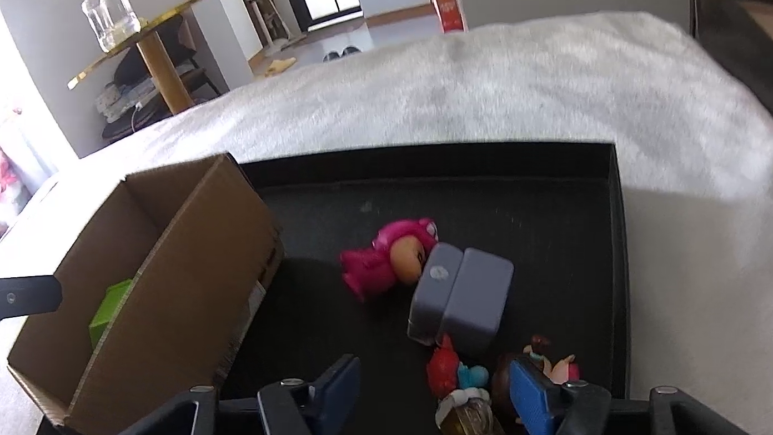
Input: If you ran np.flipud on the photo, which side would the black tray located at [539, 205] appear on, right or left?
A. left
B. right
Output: B
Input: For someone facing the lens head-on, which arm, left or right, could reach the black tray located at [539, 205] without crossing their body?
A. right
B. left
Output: B
